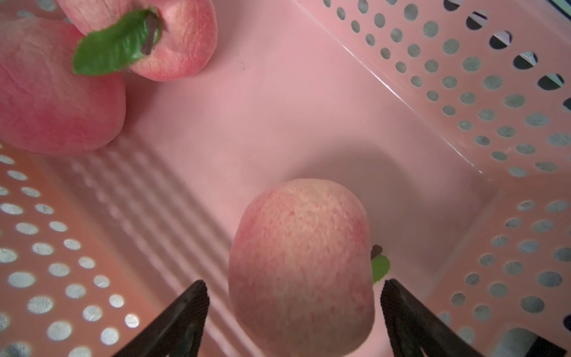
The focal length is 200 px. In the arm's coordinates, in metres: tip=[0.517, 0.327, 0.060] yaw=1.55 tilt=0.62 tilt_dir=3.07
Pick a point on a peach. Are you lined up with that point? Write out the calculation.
Peach: pixel (62, 110)
Going straight down, the gripper lands at: (288, 262)
Gap right in the image ≈ -0.124 m
Gap up in the image ≈ 0.083 m
Image right, in the arm's axes = (cos(yaw), sin(yaw)) = (cos(1.55), sin(1.55)) = (0.021, 1.000)
Image up, in the arm's axes = (-sin(yaw), cos(yaw)) = (-1.000, 0.021)
Move = gap right * image right + gap up * image up = -0.124 * (0.021, 1.000) + 0.083 * (-1.000, 0.021) = (-0.086, -0.122) m
Goal = tip + move = (0.517, 0.327) + (-0.086, -0.122) = (0.431, 0.205) m
Distance to move = sqrt((-0.086)^2 + (-0.122)^2) = 0.149 m
Lined up (within 0.02 m)? 0.149 >= 0.02, so no
